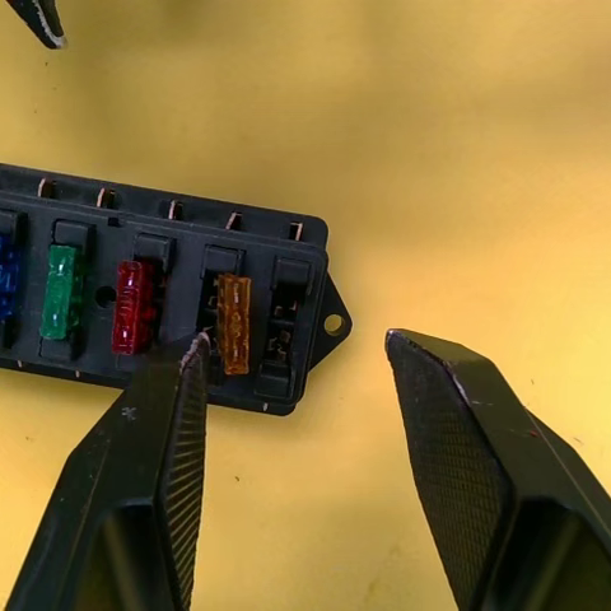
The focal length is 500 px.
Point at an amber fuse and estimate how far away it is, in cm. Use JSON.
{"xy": [233, 323], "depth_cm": 11.1}
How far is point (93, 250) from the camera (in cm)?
11.7
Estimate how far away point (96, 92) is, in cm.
13.5
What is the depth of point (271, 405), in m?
0.12
